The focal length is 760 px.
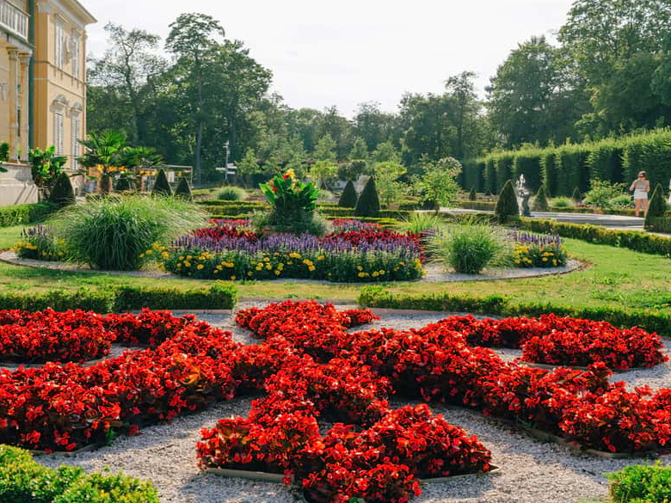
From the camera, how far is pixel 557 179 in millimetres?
43491

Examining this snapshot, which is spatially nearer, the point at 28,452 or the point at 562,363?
the point at 28,452

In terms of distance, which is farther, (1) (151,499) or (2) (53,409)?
(2) (53,409)

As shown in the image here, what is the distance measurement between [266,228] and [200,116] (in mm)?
45558

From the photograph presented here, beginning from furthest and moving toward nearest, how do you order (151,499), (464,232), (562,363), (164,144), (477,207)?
(164,144), (477,207), (464,232), (562,363), (151,499)

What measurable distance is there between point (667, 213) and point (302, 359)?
19.1m

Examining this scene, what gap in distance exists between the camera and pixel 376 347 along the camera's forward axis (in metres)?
5.81

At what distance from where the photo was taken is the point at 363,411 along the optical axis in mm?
4726

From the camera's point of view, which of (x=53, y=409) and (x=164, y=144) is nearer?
(x=53, y=409)

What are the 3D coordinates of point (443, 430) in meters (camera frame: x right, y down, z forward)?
(0.57, 0.95, 4.07)

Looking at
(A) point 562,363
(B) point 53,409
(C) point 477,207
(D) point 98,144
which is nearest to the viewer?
(B) point 53,409

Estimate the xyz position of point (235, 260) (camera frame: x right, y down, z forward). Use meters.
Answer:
(-1.50, 0.13, 11.26)

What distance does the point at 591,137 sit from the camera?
56585 mm

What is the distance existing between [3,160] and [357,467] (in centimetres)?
1887

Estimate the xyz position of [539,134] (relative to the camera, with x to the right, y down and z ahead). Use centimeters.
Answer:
(1697, -974, 6494)

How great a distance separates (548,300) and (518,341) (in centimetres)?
202

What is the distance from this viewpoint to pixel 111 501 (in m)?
2.93

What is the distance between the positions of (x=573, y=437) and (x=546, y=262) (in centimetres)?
898

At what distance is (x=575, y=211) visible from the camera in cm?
3382

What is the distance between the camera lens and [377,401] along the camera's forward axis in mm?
4773

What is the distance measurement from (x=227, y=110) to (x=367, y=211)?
37.8 m

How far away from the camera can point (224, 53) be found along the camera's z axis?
5896cm

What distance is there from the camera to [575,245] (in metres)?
16.9
